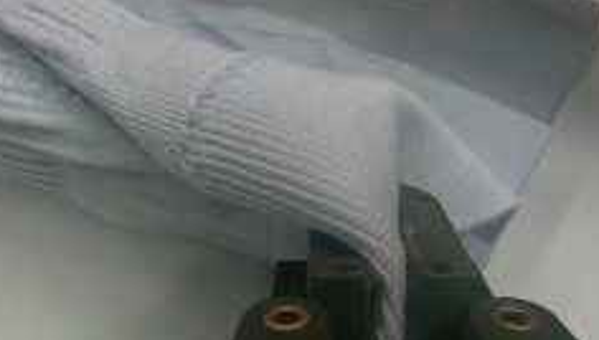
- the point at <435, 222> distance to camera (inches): 4
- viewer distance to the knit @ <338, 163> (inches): 4
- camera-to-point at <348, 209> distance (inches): 3
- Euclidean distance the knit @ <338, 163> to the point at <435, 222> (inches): 1
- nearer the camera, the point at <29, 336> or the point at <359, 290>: point at <359, 290>
